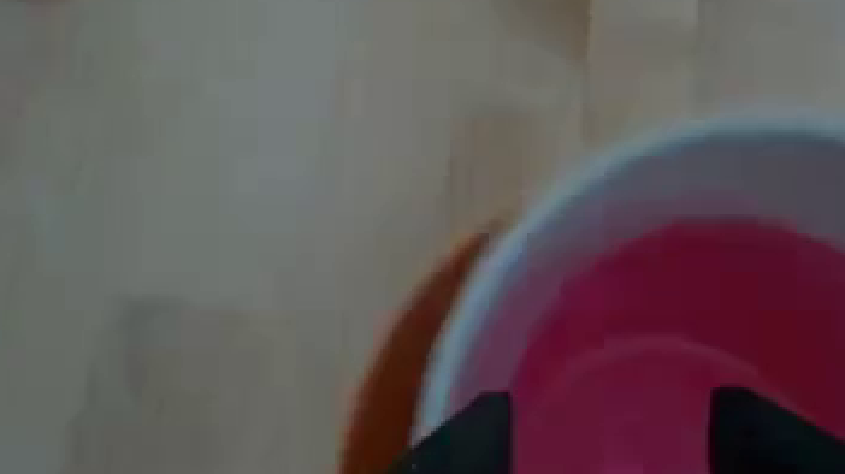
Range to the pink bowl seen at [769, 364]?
7.8 inches
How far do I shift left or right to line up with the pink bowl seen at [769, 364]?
right 1.9 inches
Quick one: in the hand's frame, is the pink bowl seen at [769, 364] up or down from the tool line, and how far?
down 1.3 inches
